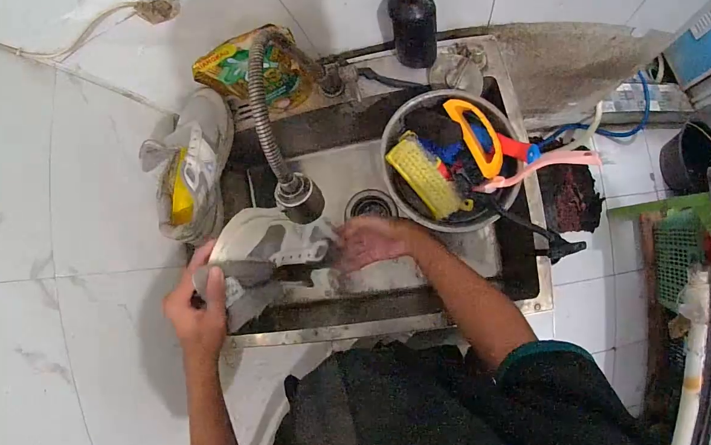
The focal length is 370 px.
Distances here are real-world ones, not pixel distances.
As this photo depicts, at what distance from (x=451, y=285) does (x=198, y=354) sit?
32.5cm

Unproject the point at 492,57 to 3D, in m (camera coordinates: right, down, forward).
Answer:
(0.235, -0.278, 0.548)

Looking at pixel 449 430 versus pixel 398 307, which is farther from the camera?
pixel 398 307

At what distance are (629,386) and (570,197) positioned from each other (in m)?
0.770

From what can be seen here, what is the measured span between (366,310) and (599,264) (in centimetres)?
99.4

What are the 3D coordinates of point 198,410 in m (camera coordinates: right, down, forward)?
(-0.182, 0.220, 0.369)

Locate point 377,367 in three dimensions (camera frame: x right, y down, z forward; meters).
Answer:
(0.025, 0.148, 0.365)

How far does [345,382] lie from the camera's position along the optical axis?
0.340 meters

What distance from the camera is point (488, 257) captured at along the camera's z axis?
743mm

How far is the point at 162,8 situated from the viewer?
0.346 meters

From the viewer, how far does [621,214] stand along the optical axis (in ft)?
3.759

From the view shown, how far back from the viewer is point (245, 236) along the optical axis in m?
0.432

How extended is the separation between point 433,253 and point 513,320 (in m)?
0.150

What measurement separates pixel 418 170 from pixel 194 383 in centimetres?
39.6

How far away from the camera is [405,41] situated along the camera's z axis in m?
0.491

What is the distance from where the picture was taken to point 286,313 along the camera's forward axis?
0.803 m

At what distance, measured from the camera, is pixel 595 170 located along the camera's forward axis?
118.4 centimetres

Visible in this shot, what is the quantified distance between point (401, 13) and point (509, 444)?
20.04 inches

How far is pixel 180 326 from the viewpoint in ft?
1.249
